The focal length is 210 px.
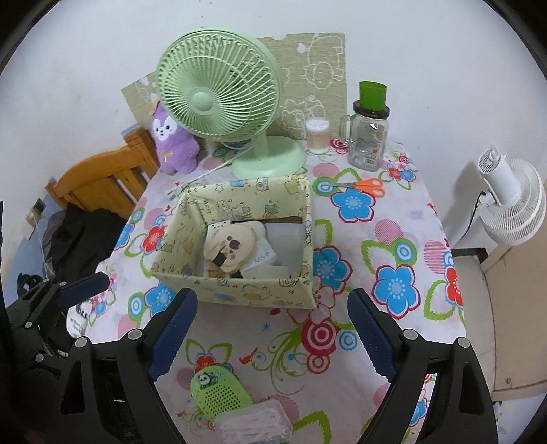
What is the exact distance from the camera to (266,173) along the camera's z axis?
43.1cm

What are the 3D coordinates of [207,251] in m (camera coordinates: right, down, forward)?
(-0.097, 0.027, 0.306)

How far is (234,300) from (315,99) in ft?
1.520

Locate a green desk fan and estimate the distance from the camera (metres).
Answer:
[219,99], 0.247 metres

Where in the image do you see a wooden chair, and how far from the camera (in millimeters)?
(103, 181), 652 millimeters

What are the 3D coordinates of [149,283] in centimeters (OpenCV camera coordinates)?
(-22.8, 9.3, 33.8)

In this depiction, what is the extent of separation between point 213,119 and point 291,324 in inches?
12.69

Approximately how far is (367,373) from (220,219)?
0.329 meters

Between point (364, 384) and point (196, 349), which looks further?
point (196, 349)

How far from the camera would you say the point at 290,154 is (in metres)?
0.445

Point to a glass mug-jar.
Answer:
[369,140]

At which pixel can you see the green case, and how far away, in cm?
(219, 393), 21.2 cm

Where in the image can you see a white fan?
(509,202)

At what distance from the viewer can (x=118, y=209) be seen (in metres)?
0.810

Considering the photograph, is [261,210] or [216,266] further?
[261,210]

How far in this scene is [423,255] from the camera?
27.8 cm

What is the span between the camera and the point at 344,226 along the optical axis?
1.105 ft

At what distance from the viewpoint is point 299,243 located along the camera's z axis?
1.069 feet

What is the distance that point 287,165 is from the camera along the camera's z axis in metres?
0.432

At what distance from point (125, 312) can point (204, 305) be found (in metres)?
0.181

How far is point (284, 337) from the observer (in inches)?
10.05

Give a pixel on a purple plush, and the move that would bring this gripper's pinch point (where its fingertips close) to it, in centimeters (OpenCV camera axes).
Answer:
[174, 140], offset (-24.1, -26.7, 31.6)
